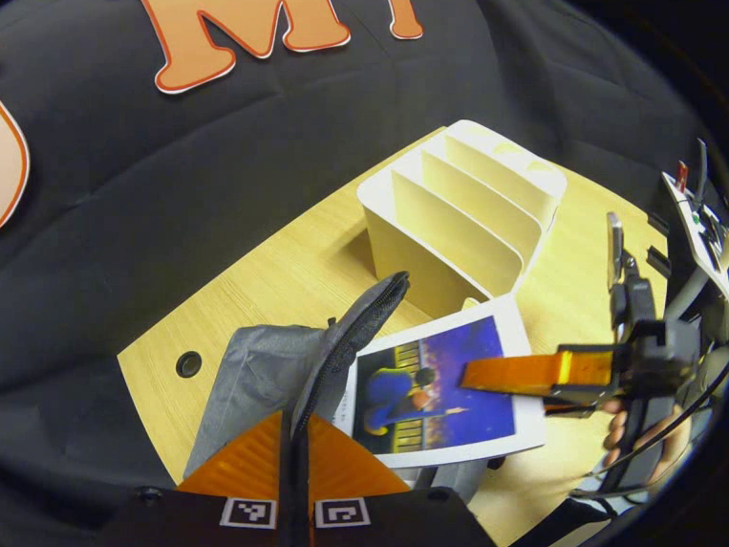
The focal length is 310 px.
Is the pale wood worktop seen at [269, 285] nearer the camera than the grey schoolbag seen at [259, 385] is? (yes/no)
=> No.
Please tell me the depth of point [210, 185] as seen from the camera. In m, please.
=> 0.45m.
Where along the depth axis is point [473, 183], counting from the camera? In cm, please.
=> 46cm.
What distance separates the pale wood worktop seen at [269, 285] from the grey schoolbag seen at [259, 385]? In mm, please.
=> 237mm.
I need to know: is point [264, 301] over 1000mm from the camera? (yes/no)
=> No.
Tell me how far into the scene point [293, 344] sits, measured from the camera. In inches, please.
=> 18in.
